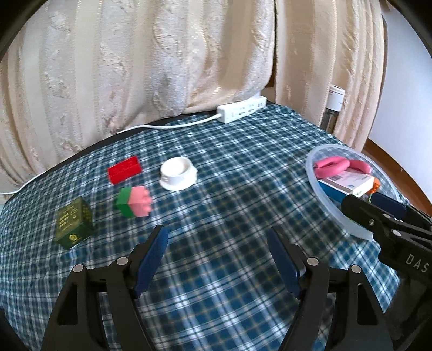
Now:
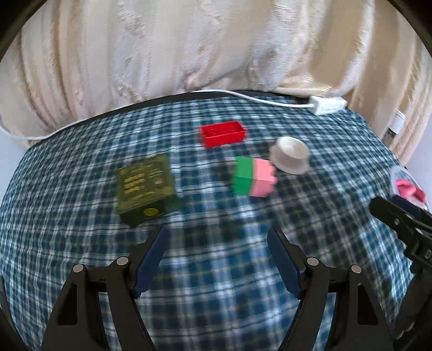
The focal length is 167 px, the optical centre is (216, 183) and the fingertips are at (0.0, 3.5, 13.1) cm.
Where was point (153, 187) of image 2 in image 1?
[72, 221]
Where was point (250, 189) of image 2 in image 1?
[132, 212]
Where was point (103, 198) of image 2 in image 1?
[54, 234]
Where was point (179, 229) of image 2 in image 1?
[91, 247]
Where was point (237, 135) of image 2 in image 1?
[134, 168]
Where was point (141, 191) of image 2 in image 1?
[66, 224]
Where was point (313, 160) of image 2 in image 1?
[203, 171]
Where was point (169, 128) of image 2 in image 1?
[94, 173]
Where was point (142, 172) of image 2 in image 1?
[68, 212]
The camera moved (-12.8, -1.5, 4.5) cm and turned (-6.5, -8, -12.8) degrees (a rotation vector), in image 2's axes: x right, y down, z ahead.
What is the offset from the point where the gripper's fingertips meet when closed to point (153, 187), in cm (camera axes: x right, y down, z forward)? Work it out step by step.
Same point in image 1: (72, 221)
Lens distortion: too large to triangulate
Estimated depth ≈ 15.6 cm
Right of the camera ≈ -6.2 cm
Down from the camera ≈ 0.5 cm
From the fingertips = (right, down, depth) − fingertips = (-6.2, 0.5, 15.6) − (0.0, 3.5, 13.1) = (-6.2, -3.0, 2.5) cm
Would closing now pinch that exact spot? no
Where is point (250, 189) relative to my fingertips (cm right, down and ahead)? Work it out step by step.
Same point in image 1: (132, 212)
Lens distortion: too large to triangulate
Estimated depth ≈ 18.1 cm
Right of the camera = (x − centre x) × depth / focal length = (250 − 216) × 18.1 / 167 = 3.7 cm
Down from the camera = (y − centre y) × depth / focal length = (189 − 183) × 18.1 / 167 = 0.7 cm
From the fingertips = (right, down, depth) − fingertips = (3.7, 0.7, 18.1) − (0.0, 3.5, 13.1) = (3.7, -2.8, 5.0) cm
Would closing now pinch that exact spot? no
